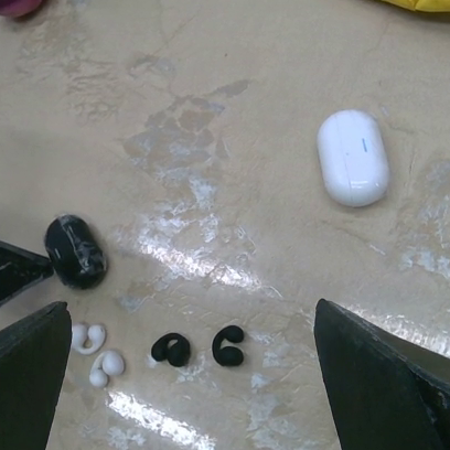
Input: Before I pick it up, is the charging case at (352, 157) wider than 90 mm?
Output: no
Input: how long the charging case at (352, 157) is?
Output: 64 mm
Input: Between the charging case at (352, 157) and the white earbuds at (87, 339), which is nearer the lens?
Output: the charging case
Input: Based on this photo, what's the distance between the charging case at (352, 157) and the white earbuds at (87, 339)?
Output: 224 mm
